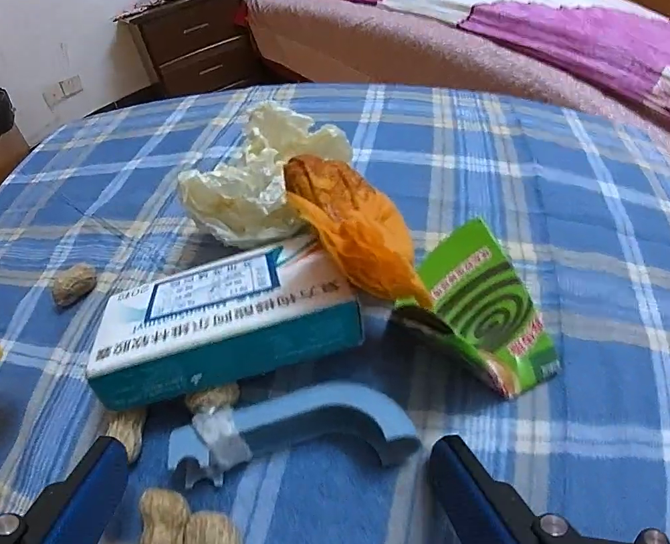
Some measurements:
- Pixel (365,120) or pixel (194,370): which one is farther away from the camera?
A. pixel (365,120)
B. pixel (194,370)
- A
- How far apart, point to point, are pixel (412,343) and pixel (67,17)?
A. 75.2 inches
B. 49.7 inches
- A
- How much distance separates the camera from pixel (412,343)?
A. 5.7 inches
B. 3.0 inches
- A
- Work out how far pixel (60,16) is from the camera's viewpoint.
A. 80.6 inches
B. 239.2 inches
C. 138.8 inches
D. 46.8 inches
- D
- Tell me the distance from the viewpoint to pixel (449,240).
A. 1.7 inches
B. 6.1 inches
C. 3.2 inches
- B
